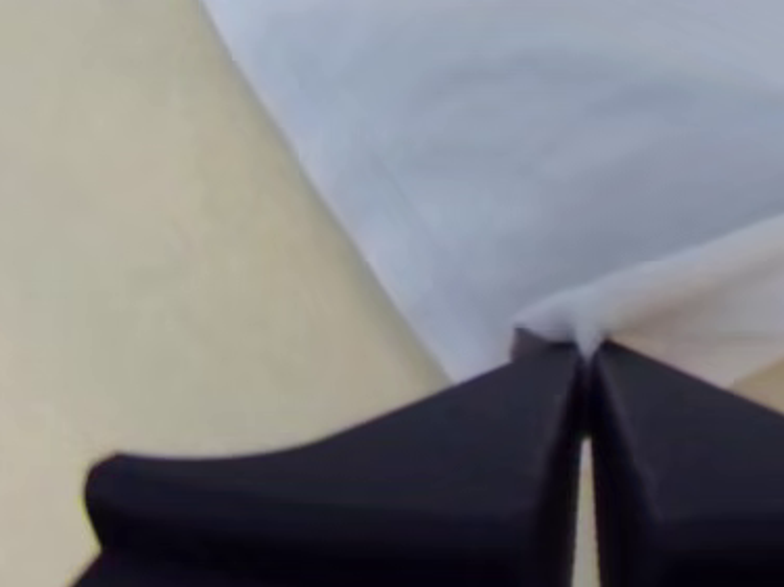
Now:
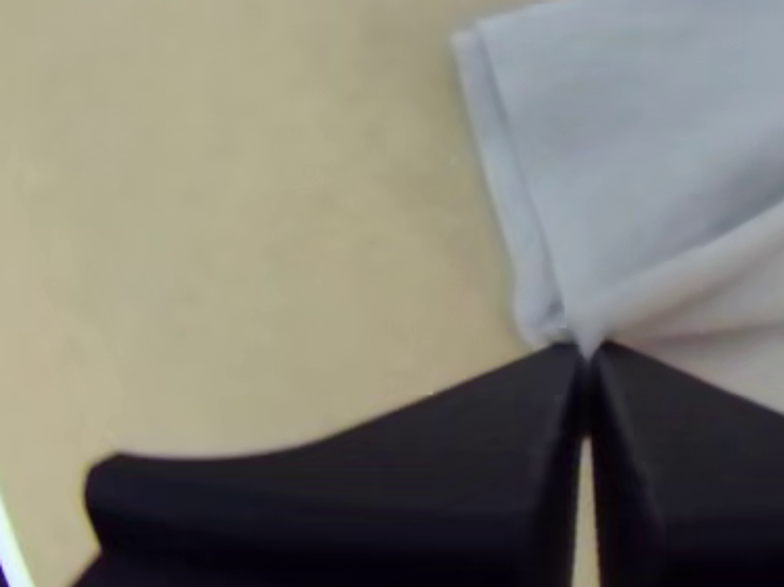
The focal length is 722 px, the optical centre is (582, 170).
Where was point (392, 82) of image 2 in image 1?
out of view
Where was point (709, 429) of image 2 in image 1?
on the gripper
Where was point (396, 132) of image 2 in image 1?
out of view
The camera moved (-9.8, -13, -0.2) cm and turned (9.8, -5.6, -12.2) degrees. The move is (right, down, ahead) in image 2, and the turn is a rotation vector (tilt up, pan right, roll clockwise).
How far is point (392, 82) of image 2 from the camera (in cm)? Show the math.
In image 1: out of view, so can't triangulate
Estimated depth: about 24.7 cm
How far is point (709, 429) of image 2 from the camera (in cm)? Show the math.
In image 1: it moves with the camera, so can't triangulate
Estimated depth: about 6.4 cm
